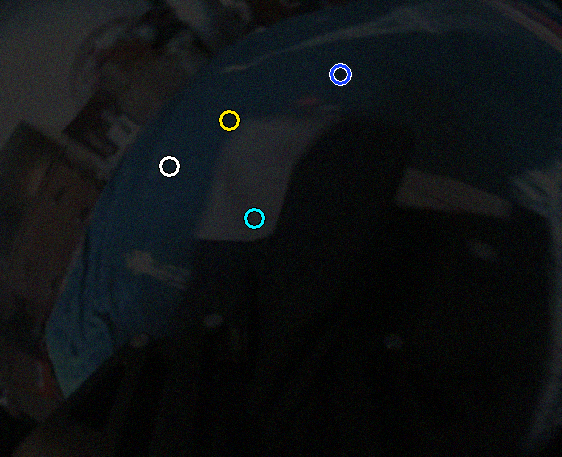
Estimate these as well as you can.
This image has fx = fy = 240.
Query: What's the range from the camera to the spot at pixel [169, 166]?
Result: The spot at pixel [169, 166] lies at roughly 41.1 cm from the camera.
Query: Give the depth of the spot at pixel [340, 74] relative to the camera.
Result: As far as I can tell, the spot at pixel [340, 74] is 28.7 cm from the camera.
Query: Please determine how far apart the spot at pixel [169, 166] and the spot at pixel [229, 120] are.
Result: distance from the spot at pixel [169, 166] to the spot at pixel [229, 120] is roughly 14.6 cm
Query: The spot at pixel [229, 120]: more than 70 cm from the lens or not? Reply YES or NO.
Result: NO
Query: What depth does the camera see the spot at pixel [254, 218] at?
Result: In camera coordinates, the spot at pixel [254, 218] has a depth of 23.2 cm.
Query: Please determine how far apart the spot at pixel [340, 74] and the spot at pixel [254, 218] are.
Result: The straight-line distance between the spot at pixel [340, 74] and the spot at pixel [254, 218] is 24.7 cm.
